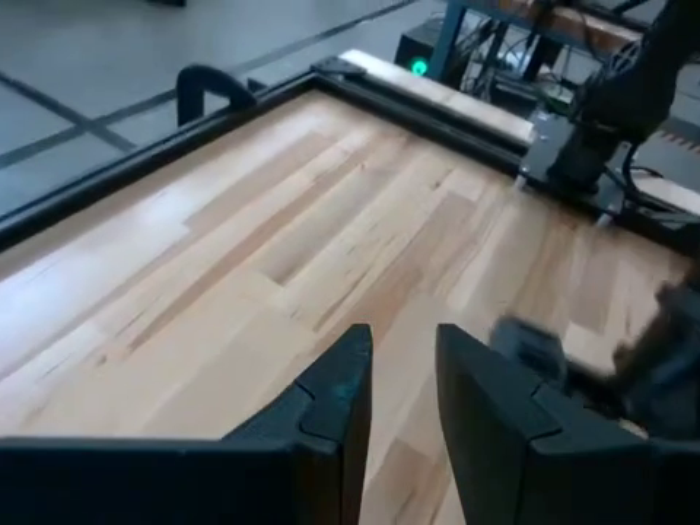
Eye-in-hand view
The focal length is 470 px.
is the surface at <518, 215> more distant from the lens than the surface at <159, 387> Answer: yes
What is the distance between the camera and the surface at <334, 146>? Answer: Its depth is about 56.6cm.
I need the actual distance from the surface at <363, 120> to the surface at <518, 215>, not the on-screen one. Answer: About 24.0cm apart.
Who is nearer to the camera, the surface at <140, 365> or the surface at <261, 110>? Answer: The surface at <140, 365> is nearer the lens.
